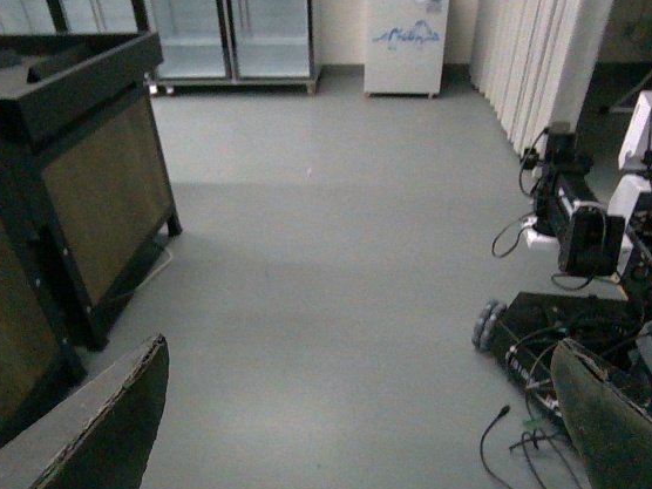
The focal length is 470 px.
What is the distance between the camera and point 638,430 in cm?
7.7

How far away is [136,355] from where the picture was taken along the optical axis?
0.088m

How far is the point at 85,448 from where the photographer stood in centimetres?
7.0

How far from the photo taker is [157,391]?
0.306 ft

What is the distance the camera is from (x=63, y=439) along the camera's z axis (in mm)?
68

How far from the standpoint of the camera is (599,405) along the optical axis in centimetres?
8.5

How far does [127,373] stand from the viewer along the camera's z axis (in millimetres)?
83

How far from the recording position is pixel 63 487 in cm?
6.6

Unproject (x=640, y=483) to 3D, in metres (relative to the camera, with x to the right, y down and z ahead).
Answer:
(0.052, 0.040, 0.077)

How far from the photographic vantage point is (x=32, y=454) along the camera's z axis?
0.065m
